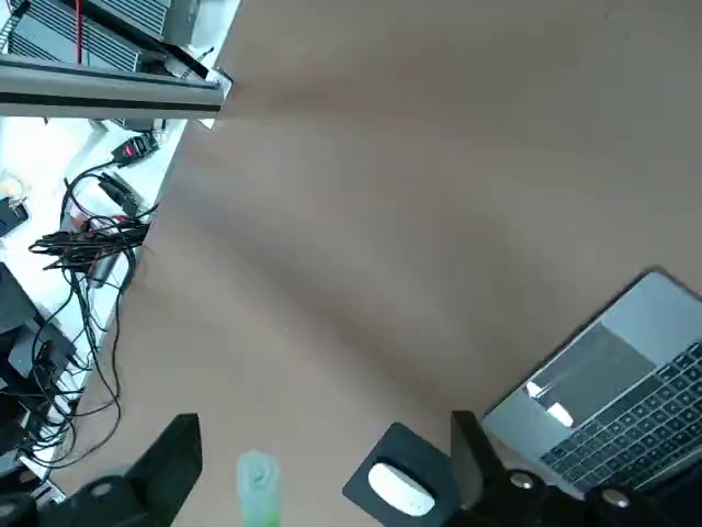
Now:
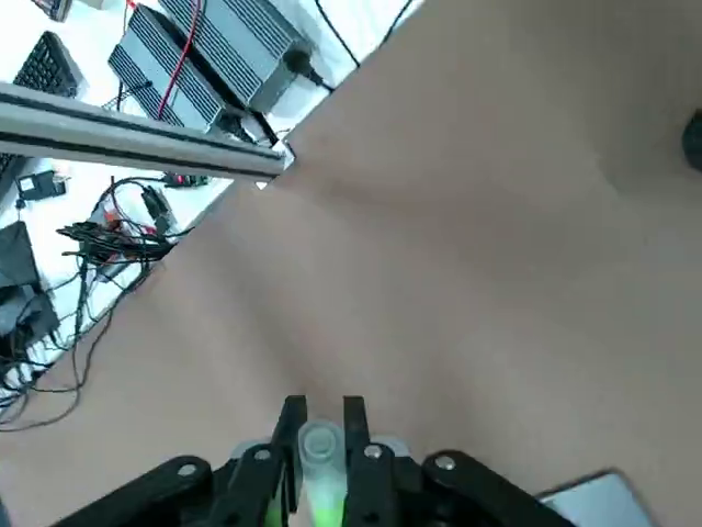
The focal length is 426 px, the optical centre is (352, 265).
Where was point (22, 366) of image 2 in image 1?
[56, 398]
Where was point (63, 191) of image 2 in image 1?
[25, 215]
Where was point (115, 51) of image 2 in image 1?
[11, 39]
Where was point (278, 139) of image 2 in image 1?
[207, 70]
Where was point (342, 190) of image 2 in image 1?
[291, 95]
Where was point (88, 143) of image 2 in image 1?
out of view
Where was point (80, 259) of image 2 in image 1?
[67, 273]
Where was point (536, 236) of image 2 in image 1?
[502, 60]
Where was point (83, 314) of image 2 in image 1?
[93, 328]
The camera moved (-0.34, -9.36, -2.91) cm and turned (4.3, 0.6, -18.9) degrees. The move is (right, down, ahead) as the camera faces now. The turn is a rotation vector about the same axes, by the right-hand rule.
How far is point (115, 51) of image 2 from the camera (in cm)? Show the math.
Match in image 1: (11, 39)
Lens distortion: small
Without the rotation = (11, 39) rotated by (-4.3, -0.6, 18.9) degrees = (103, -17)
Disparity in y = -17 - 51 = -68 px
Pixels from centre = -17 - 265 = -282 px
Depth = (focal length · move down - pixels from centre · move ahead) / disparity = (426 · (-9.36) - (-282) · (-2.91)) / (-68) = (-3987.36 - 820.62) / (-68) = -4807.98 / (-68) = 70.7 cm
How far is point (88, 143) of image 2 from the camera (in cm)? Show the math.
Match in image 1: out of view, so can't triangulate
Depth by eye ≈ 37.3 cm
